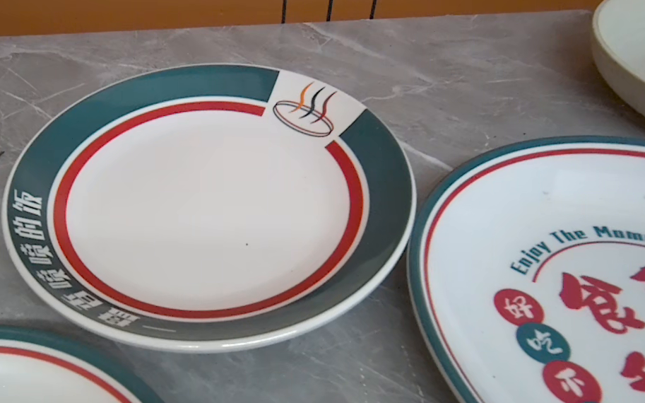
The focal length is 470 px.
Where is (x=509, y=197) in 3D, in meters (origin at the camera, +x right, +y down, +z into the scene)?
(0.084, 0.001, 0.266)

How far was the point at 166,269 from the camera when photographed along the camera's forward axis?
20.8 cm

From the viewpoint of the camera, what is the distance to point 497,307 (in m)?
0.22

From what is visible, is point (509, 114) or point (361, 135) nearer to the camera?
point (361, 135)

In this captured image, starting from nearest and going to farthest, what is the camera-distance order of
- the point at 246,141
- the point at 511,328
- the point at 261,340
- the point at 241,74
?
the point at 261,340
the point at 511,328
the point at 246,141
the point at 241,74

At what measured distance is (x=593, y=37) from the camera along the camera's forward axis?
1.179ft

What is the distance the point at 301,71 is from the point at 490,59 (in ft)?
0.43

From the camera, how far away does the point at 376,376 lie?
7.68 inches

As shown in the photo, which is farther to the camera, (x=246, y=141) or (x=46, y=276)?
(x=246, y=141)

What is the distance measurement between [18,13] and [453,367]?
421 mm

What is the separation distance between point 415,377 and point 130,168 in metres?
0.17

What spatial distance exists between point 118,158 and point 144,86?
55 mm

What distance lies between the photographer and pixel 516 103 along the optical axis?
0.35 m

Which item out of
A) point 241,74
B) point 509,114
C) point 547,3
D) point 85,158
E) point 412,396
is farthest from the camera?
point 547,3

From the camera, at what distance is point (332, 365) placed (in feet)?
0.64

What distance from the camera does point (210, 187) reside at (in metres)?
0.25

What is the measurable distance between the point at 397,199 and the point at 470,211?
35 millimetres

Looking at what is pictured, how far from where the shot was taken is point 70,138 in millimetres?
251

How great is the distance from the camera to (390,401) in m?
0.19

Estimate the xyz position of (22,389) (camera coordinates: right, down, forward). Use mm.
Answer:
(-109, 64, 147)

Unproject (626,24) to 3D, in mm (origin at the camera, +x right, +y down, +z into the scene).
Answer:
(185, -102, 396)
